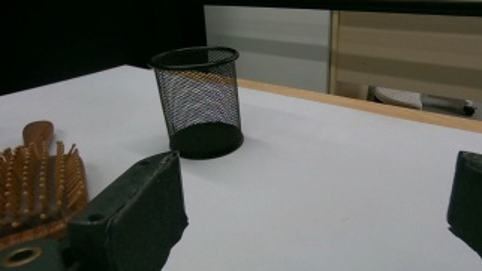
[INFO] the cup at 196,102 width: 0.075 m
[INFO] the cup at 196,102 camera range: 0.311 m
